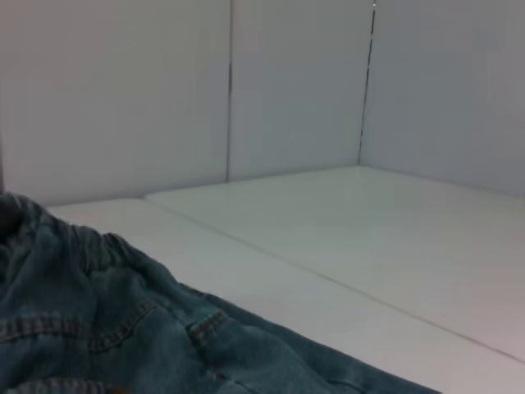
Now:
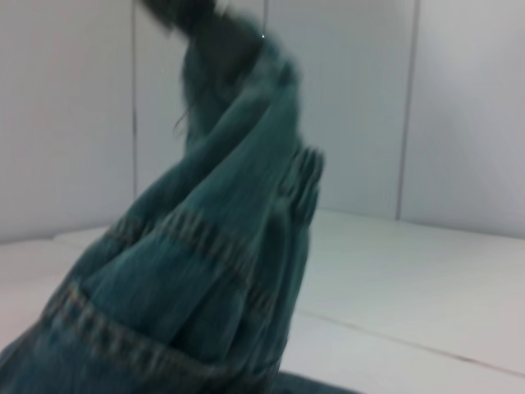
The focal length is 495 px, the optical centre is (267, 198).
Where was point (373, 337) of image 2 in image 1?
out of view
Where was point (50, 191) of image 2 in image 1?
[142, 145]
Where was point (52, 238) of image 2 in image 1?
[143, 194]
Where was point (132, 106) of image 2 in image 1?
[230, 52]
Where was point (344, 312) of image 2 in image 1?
[488, 329]
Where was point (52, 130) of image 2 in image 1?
[146, 77]
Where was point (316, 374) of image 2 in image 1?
out of view
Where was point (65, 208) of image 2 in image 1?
[157, 164]
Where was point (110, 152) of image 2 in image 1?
[205, 104]
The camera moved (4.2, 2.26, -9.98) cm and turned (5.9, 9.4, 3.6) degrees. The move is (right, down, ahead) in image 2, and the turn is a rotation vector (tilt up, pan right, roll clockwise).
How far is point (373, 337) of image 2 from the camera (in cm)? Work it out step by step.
In image 1: out of view, so can't triangulate
Estimated depth ~ 47.7 cm
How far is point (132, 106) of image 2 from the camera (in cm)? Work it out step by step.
In image 1: (230, 52)
Lens distortion: small
Corrected for the turn = (230, 52) rotated by (-5.9, -9.4, -3.6) degrees = (141, 108)
Shift in x = 141 - 132 = 9 px, too small to triangulate
Estimated depth ~ 96.1 cm
